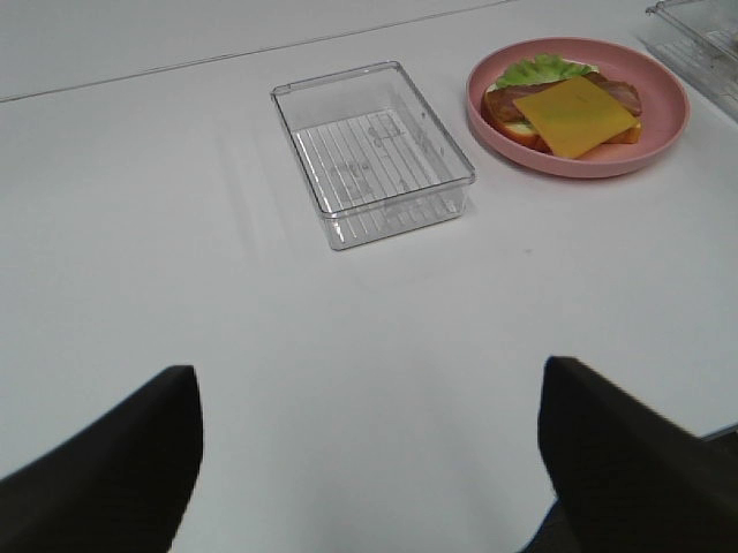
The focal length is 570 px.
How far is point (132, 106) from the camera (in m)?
0.62
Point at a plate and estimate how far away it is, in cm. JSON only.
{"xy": [664, 103], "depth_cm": 56.5}
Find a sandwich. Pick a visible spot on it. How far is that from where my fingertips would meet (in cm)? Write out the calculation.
Where the fingertips would meet: at (366, 400), depth ≈ 12.1 cm
Sandwich: at (551, 104), depth ≈ 54.7 cm
Forward = object depth - fingertip depth = 54.7 - 12.1 = 42.6 cm
Right of the fingertips ≈ 17.7 cm
Down from the fingertips ≈ -17.3 cm
Straight-line distance = sqrt(forward^2 + right^2 + down^2) = sqrt(42.6^2 + 17.7^2 + (-17.3)^2) = 49.3 cm
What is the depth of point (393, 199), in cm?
45.2
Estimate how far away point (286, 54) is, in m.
0.68
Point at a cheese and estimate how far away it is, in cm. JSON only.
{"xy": [574, 115], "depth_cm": 54.0}
